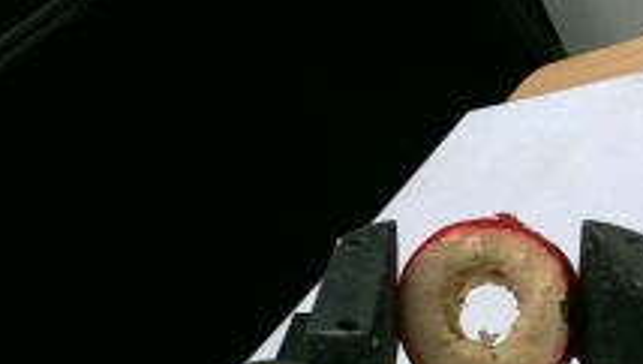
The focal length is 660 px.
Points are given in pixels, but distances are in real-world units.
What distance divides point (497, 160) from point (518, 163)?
3.0 cm

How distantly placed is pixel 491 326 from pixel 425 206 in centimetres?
20.4

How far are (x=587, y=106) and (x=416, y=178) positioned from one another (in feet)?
0.584

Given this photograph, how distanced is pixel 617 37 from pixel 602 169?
139.8 centimetres

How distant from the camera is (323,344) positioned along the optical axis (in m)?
0.070

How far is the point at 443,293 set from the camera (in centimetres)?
8.3

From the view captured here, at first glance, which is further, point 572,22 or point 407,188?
point 572,22

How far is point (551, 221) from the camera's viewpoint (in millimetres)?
373

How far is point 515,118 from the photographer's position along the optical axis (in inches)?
21.21

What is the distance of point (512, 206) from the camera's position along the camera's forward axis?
0.423m

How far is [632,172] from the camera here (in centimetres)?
35.1

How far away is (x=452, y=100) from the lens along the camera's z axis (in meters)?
1.578

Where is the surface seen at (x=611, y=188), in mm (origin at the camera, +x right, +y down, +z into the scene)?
(166, 3, 355)

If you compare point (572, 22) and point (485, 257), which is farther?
point (572, 22)

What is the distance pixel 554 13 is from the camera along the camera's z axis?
1.683 metres

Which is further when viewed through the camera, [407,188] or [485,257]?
[407,188]

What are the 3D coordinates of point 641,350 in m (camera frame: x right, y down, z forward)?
(0.037, 0.019, 0.069)

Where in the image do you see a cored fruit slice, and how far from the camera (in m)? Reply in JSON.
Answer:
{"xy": [488, 311], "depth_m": 0.346}
